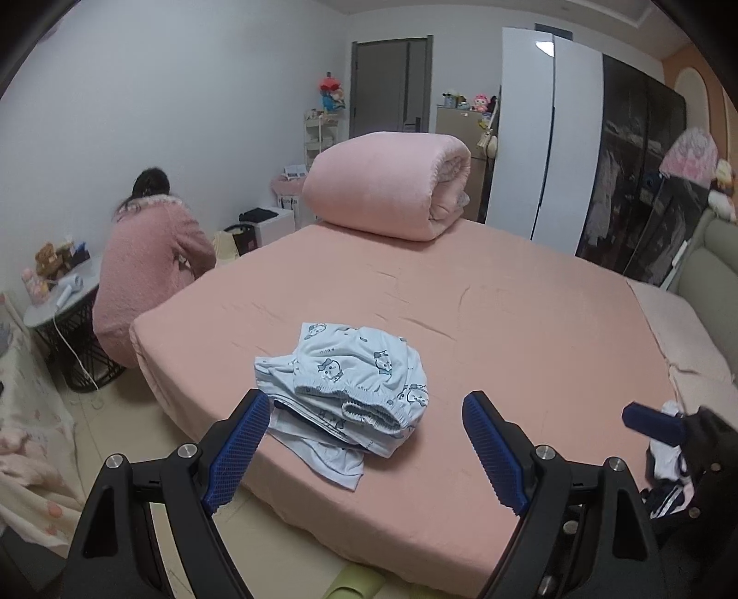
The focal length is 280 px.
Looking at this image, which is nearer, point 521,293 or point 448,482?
point 448,482

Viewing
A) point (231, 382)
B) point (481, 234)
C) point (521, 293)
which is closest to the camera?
point (231, 382)

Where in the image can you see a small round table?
(49, 305)

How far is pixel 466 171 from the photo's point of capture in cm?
112.0

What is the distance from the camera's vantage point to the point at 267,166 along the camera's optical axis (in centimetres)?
209.4

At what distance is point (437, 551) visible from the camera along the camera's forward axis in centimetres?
26.6

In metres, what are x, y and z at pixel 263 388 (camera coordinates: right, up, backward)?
(-0.149, -0.105, -0.387)

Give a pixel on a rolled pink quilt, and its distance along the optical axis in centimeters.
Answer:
[388, 184], 87.7 centimeters

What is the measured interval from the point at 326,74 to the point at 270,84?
27.67 inches

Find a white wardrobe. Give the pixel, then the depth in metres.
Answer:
(544, 138), 1.290 metres

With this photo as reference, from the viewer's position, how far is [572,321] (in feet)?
2.11

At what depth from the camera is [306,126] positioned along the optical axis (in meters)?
2.18

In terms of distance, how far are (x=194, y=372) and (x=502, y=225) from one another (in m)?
1.99

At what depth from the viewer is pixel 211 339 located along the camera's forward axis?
1.887 ft

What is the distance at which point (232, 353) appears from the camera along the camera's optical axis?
54.2 centimetres

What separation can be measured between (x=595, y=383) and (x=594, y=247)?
1645 mm

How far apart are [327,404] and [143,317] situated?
65.4cm

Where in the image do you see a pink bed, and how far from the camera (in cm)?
[531, 323], 63.0 cm

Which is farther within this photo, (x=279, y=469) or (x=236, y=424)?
(x=279, y=469)

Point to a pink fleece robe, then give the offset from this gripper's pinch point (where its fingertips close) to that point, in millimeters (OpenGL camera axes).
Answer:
(147, 263), offset (-774, 225, -646)

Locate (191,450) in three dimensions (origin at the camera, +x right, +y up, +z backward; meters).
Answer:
(-0.060, -0.046, -0.077)

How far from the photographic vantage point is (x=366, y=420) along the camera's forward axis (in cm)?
33.6
